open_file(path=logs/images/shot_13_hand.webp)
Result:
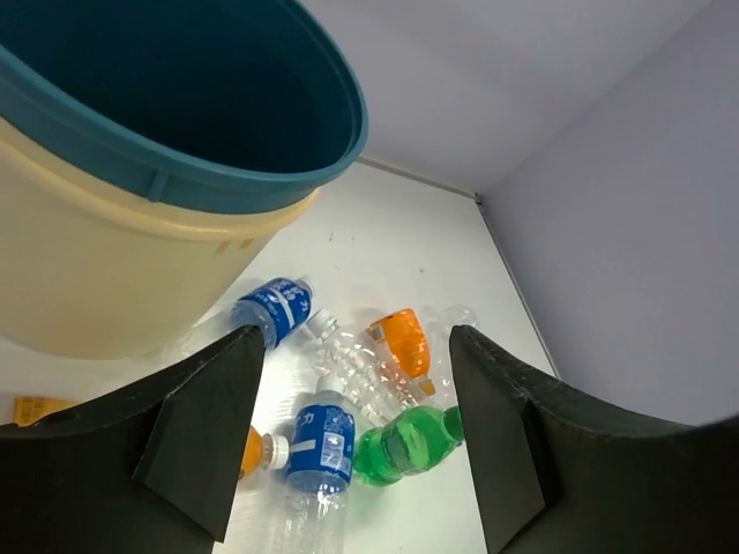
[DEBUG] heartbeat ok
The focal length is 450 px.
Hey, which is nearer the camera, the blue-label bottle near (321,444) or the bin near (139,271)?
bin

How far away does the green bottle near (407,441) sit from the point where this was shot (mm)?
442

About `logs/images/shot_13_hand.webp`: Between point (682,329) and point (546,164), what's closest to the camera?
point (682,329)

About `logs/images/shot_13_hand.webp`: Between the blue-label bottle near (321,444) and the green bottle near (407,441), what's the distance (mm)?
84

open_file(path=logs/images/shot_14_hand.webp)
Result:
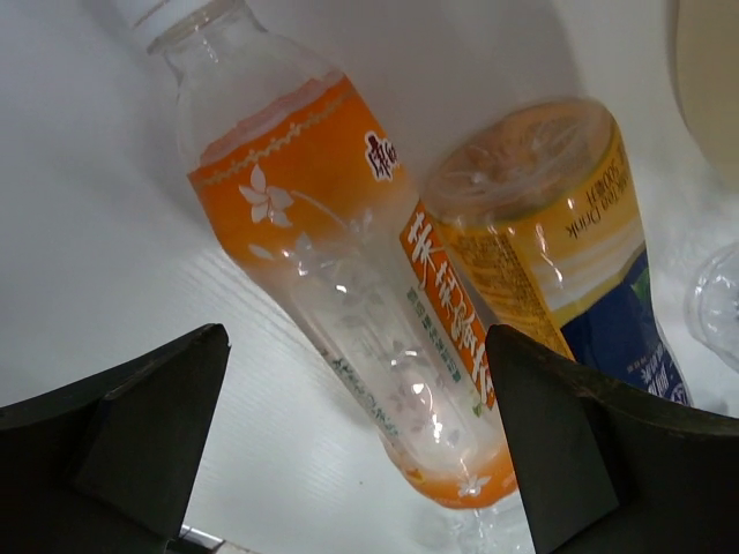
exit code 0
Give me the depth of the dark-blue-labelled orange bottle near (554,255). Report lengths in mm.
135

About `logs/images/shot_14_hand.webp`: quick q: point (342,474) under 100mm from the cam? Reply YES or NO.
NO.

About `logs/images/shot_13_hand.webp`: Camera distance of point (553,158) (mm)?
959

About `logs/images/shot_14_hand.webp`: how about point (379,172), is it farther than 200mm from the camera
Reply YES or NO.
NO.

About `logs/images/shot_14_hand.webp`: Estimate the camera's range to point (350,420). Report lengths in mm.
240

